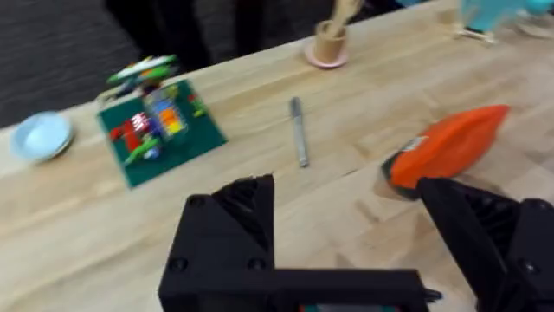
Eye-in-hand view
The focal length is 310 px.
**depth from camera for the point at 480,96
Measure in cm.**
62 centimeters

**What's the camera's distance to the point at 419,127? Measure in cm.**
57 centimeters

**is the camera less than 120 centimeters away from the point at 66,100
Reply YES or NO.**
NO

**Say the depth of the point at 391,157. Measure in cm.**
52 centimeters

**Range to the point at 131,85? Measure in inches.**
17 inches

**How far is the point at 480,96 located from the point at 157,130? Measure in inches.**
24 inches

